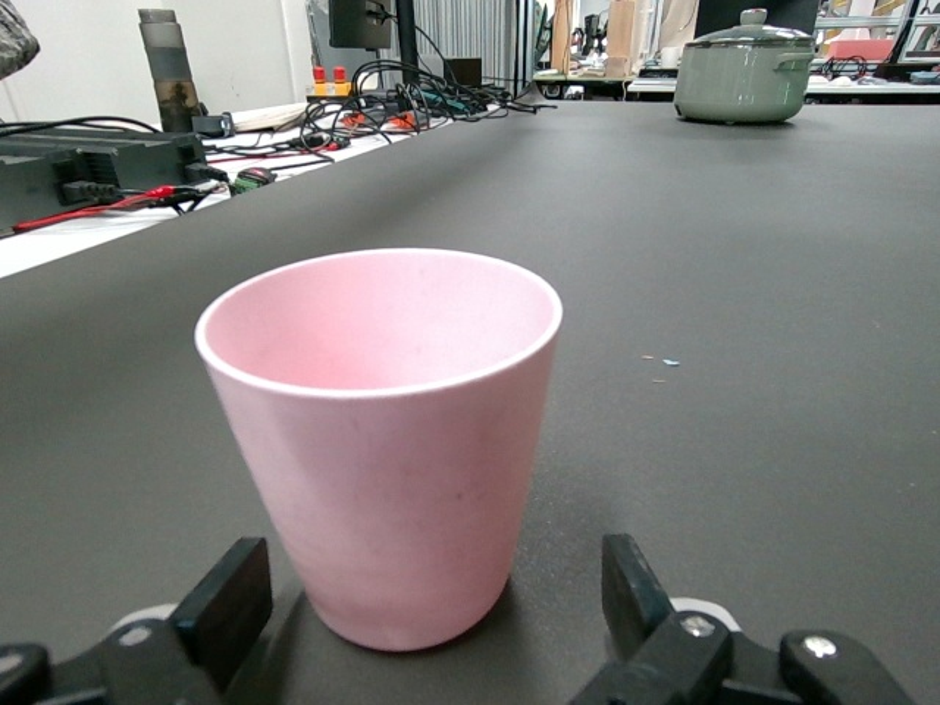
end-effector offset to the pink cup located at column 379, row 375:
1 inch to the left, 2 inches up and 0 inches forward.
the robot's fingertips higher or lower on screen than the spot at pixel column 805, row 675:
Higher.
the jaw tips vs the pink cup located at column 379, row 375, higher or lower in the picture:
Lower.
